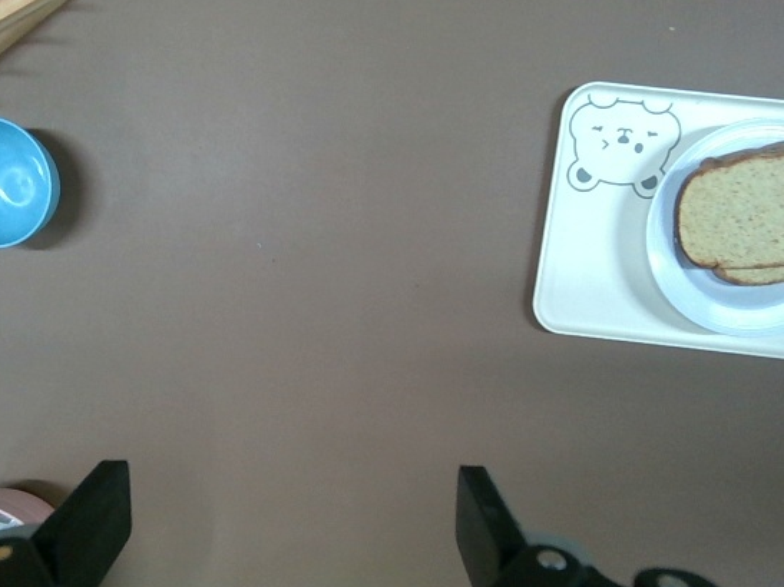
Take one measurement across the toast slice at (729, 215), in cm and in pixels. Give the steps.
Physical span ≈ 11.0 cm
Endpoints: (729, 153), (729, 268)
Span in pixels = 268 - 153 = 115 px
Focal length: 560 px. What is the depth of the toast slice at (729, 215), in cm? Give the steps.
Depth = focal length * physical span / span in pixels = 560 * 11.0 / 115 = 53.6 cm
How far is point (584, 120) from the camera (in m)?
0.58
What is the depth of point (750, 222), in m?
0.53
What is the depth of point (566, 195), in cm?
59.4
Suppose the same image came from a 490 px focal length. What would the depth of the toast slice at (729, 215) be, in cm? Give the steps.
Depth = focal length * physical span / span in pixels = 490 * 11.0 / 115 = 46.9 cm
